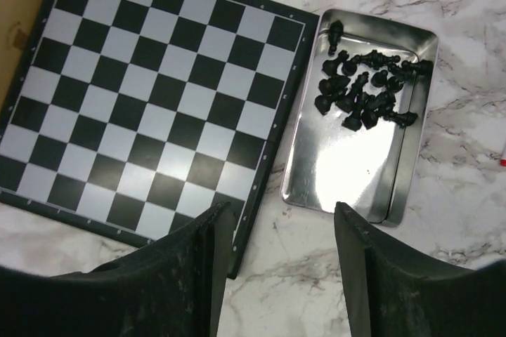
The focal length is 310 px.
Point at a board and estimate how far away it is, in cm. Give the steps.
Pixel: (143, 117)
Edges: (22, 64), (277, 147)
Size in pixels = sqrt((277 - 22)**2 + (147 - 64)**2) = 268 px
Physical size ~ 27.5 cm
Distance = focal length * physical size / size in pixels = 310 * 27.5 / 268 = 31.8 cm
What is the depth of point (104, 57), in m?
0.310
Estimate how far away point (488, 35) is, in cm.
33.2
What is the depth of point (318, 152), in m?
0.321
